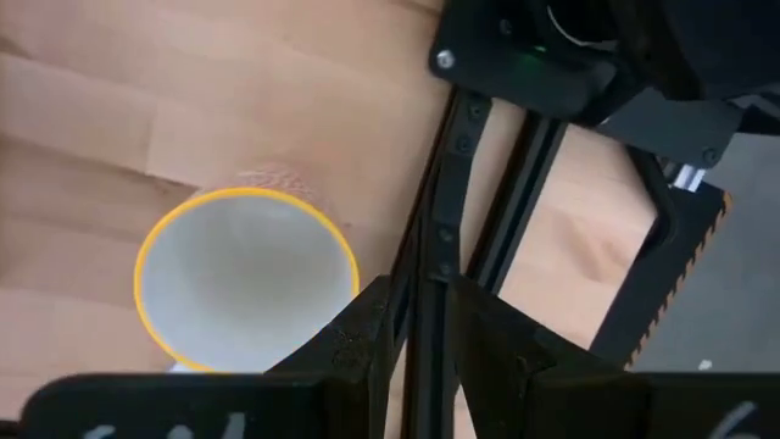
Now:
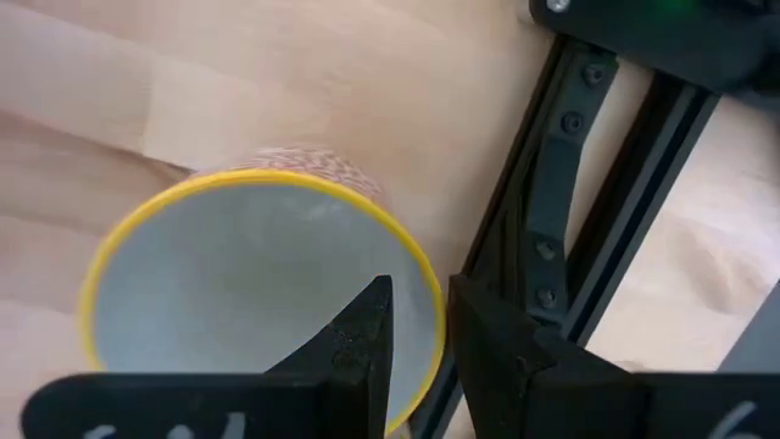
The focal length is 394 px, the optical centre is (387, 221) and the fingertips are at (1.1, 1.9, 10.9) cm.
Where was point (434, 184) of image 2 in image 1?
[371, 189]
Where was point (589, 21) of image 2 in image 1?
[470, 74]
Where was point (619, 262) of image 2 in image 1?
[511, 242]
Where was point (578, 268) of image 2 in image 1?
[483, 250]
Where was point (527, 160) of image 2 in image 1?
[435, 170]
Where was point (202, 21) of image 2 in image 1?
[188, 71]
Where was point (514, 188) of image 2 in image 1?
[427, 191]
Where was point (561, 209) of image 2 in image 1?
[458, 204]
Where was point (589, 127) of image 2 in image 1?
[475, 147]
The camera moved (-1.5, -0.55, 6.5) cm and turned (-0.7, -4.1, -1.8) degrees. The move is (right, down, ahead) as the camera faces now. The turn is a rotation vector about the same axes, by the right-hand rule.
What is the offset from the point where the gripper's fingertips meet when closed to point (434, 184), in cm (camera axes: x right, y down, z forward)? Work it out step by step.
Match in image 1: (371, 189)
Lens distortion: small
With the camera's turn undone = (371, 189) rotated by (0.7, 4.1, 1.8) degrees = (400, 184)
Disparity in x = 400 - 434 = -34 px
Pixels from centre = 400 - 387 = 13 px
Depth = (focal length × move right - pixels from centre × move ahead) / disparity = (394 × (-1.5) - 13 × 6.5) / (-34) = (-591 - 84.5) / (-34) = -675.5 / (-34) = 19.9 cm
Right of the camera = (x - centre x) × depth / focal length = (434 - 387) × 19.9 / 394 = 2.4 cm
Down from the camera = (y - centre y) × depth / focal length = (184 - 221) × 19.9 / 394 = -1.9 cm
Offset = (right, down, depth) - fingertips = (2.4, -1.9, 19.9) - (1.1, 1.9, 10.9) = (1.3, -3.8, 9.0) cm
Would closing now pinch that exact spot? no
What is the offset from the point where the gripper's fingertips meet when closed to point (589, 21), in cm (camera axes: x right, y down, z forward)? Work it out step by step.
Match in image 1: (470, 74)
Lens distortion: small
With the camera's turn undone = (470, 74) rotated by (0.7, 4.1, 1.8) degrees = (505, 69)
Disparity in x = 505 - 589 = -84 px
Pixels from centre = 505 - 387 = 118 px
Depth = (focal length × move right - pixels from centre × move ahead) / disparity = (394 × (-1.5) - 118 × 6.5) / (-84) = (-591 - 767) / (-84) = -1358 / (-84) = 16.2 cm
Right of the camera = (x - centre x) × depth / focal length = (589 - 387) × 16.2 / 394 = 8.3 cm
Down from the camera = (y - centre y) × depth / focal length = (21 - 221) × 16.2 / 394 = -8.2 cm
Offset = (right, down, depth) - fingertips = (8.3, -8.2, 16.2) - (1.1, 1.9, 10.9) = (7.2, -10.1, 5.3) cm
Would closing now pinch that exact spot? no
